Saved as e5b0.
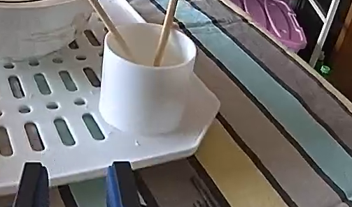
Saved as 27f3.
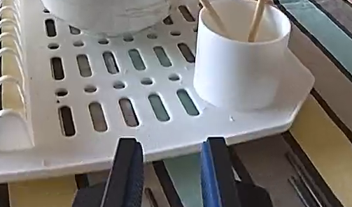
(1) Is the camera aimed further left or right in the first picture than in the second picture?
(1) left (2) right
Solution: 2
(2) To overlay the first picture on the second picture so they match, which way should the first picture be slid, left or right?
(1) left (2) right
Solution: 2
